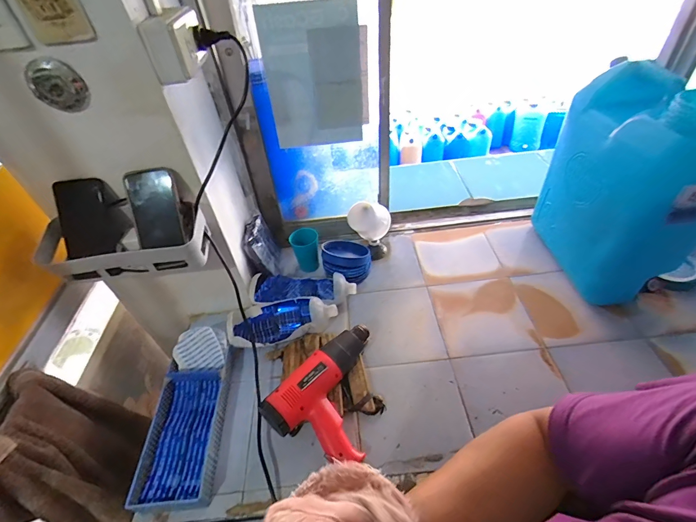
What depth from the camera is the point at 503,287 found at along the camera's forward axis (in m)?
0.84

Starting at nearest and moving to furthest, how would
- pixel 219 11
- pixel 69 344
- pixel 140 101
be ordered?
pixel 140 101 < pixel 219 11 < pixel 69 344

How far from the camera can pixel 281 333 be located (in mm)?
802

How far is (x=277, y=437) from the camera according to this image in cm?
64.4

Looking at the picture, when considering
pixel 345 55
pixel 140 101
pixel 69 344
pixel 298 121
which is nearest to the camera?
pixel 140 101

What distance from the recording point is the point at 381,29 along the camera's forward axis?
70.2 centimetres

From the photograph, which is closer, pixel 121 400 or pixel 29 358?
pixel 29 358

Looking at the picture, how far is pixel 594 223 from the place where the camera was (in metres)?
0.77

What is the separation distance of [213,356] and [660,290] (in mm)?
970

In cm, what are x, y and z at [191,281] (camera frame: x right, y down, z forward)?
(-33.2, 4.4, 75.6)

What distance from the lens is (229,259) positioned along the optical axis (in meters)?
0.75

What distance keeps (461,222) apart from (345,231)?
33.9cm

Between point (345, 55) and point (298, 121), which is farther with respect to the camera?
point (298, 121)

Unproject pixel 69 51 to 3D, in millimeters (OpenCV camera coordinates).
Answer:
(-365, -274, 468)

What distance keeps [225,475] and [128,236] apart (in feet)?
1.48

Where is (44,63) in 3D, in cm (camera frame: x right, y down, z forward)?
(-40.1, -26.1, 47.2)

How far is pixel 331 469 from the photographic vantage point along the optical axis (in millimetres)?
314

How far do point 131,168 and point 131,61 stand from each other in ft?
0.55

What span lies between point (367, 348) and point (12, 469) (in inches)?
23.11

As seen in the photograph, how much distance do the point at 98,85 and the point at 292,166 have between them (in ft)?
1.47

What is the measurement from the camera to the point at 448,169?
1.20 meters

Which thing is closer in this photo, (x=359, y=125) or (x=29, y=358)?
(x=29, y=358)

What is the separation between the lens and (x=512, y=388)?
0.68 m
